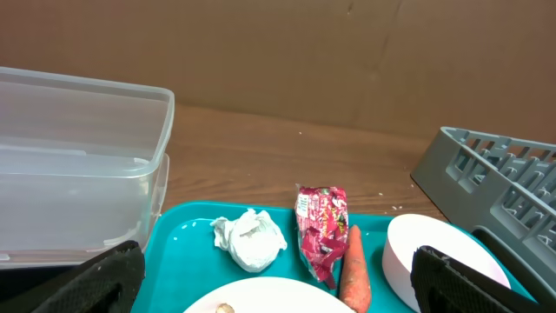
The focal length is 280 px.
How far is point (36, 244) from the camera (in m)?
0.234
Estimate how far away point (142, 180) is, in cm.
22.0
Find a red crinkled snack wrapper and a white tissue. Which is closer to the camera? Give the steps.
Red crinkled snack wrapper: pixel (321, 205), depth ≈ 34.6 cm
White tissue: pixel (248, 236), depth ≈ 28.2 cm
Comparison: 28.2 < 34.6
Answer: white tissue
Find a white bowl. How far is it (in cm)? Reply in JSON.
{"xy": [415, 230], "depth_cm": 33.8}
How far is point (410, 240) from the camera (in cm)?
31.5
